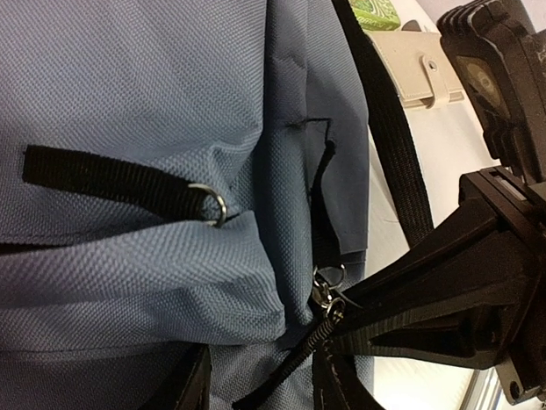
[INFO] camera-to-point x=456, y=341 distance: 10.3 centimetres.
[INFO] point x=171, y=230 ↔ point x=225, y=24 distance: 6.1 centimetres.
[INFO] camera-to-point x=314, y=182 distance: 11.7 centimetres.
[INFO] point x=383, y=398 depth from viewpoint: 15.2 centimetres.
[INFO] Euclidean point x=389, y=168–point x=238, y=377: 15.6 centimetres.
